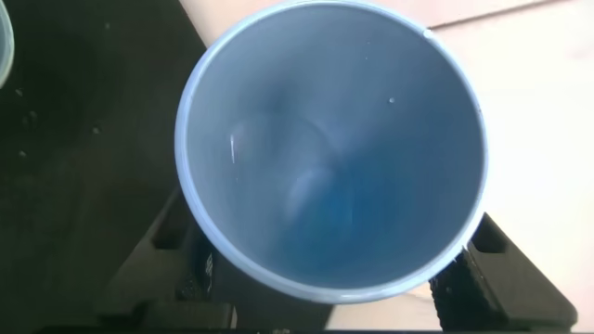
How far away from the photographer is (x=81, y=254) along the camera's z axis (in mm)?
210

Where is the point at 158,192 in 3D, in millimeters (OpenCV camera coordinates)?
(-116, 19, 256)

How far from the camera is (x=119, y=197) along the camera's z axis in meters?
0.232

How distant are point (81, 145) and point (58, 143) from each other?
14 millimetres

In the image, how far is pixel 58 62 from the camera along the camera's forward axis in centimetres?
19.8

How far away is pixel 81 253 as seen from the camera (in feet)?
0.690

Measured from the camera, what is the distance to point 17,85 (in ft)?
0.597

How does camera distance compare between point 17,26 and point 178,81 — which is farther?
point 178,81

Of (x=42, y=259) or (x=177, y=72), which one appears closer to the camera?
(x=42, y=259)

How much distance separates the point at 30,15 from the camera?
0.185 metres

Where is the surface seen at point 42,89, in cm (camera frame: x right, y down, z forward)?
(-16.2, -5.2, 19.1)

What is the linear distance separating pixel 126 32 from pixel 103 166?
0.344ft

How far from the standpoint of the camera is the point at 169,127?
26.5 centimetres

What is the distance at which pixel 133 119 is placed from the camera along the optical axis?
24.0 centimetres

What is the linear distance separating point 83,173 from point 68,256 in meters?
0.058

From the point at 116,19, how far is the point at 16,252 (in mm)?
173

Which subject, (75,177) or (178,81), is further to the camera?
(178,81)

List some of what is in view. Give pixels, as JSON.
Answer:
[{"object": "cup", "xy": [334, 139]}]
